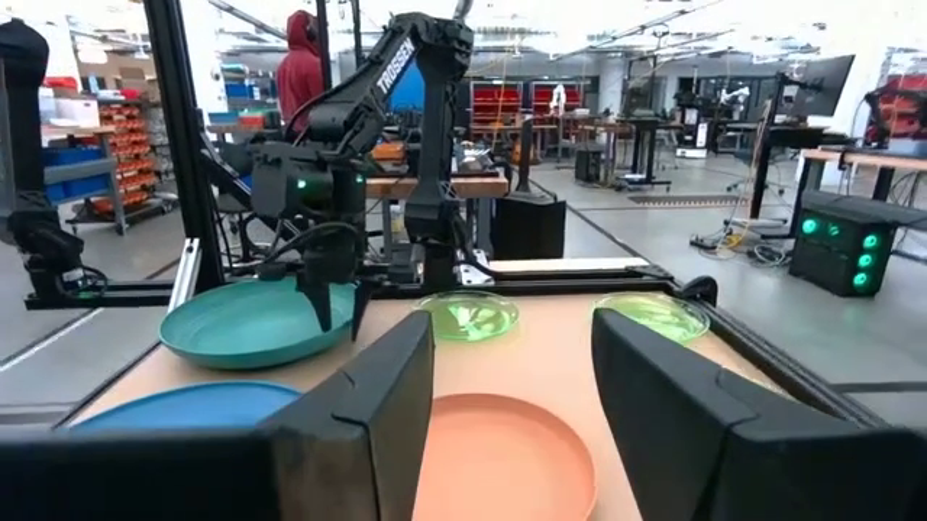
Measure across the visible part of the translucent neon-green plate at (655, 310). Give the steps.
Physical span ≈ 13.9 cm
Edge pixels: (616, 293), (704, 332)
Apparent span = √((704 − 616)² + (332 − 293)²) = 96 px
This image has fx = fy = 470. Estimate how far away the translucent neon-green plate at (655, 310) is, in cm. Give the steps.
Depth = focal length × physical span ÷ apparent span = 470 × 13.9 ÷ 96 = 68.1 cm
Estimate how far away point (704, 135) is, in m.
4.947
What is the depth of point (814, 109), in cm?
325.9
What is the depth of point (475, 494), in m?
0.357
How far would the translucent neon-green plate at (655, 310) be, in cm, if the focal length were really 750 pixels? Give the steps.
Depth = focal length × physical span ÷ apparent span = 750 × 13.9 ÷ 96 = 108.6 cm
